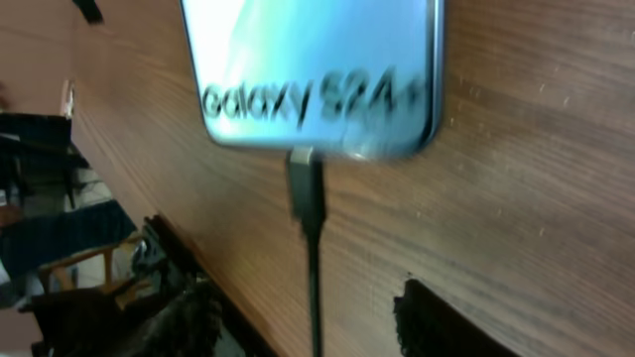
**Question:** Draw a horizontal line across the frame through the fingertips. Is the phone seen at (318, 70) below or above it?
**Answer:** above

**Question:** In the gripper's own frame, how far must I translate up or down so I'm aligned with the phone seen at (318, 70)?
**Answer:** 2.5 in up

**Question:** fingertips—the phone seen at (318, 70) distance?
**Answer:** 2.5 in

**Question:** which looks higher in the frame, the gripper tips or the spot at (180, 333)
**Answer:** the gripper tips

